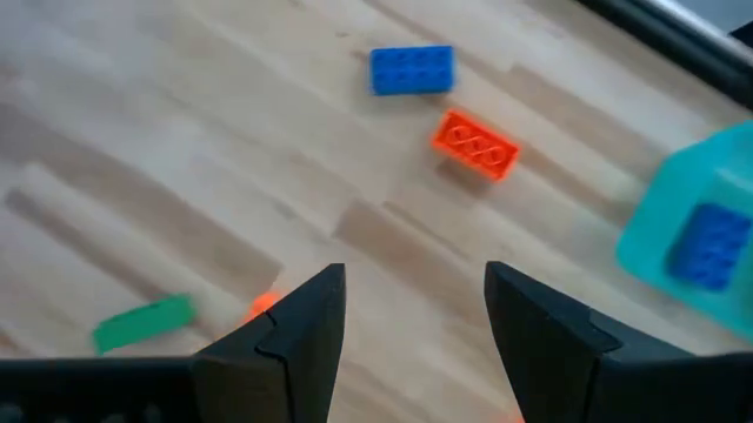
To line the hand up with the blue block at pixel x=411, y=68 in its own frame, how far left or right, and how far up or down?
You'd move 1.1 cm right and 5.7 cm up.

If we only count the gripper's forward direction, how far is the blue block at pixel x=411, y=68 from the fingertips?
22.9 cm in the pointing direction.

